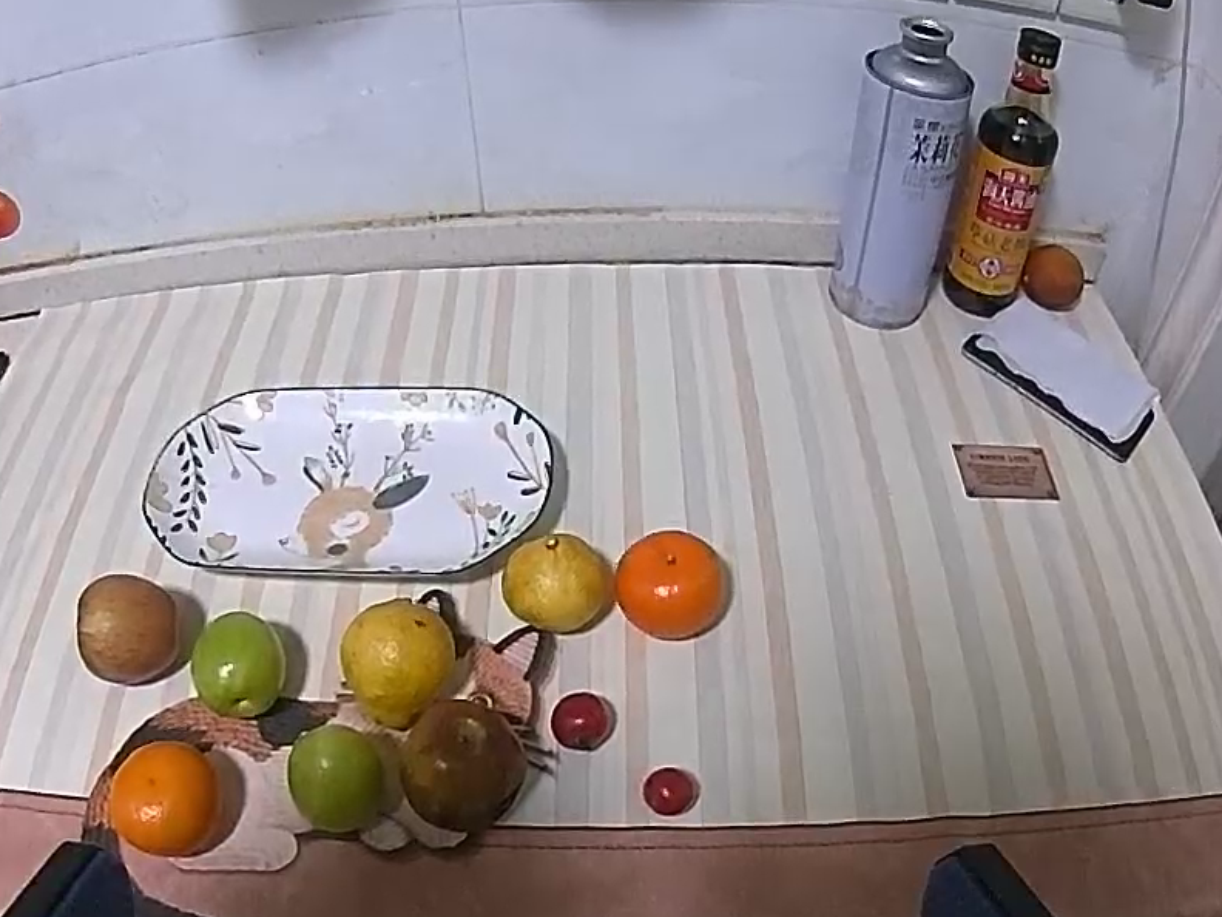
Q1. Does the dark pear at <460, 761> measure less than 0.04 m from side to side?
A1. no

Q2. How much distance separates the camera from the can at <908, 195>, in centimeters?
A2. 59.9 cm

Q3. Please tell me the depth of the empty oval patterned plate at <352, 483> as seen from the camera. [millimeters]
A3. 631 mm

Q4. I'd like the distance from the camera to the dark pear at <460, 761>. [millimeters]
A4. 462 mm

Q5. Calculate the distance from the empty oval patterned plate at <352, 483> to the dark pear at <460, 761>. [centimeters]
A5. 24.3 cm

